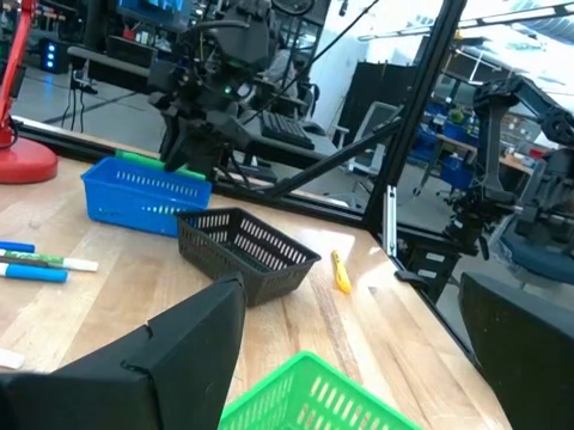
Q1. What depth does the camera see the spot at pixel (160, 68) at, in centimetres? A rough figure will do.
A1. 49 cm.

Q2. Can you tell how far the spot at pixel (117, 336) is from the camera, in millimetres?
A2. 335 mm.

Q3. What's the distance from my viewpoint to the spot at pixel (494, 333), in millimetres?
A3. 86 mm.

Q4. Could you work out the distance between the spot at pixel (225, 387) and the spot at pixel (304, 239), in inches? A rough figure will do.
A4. 22 in.

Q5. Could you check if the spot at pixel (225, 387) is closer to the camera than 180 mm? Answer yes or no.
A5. Yes.

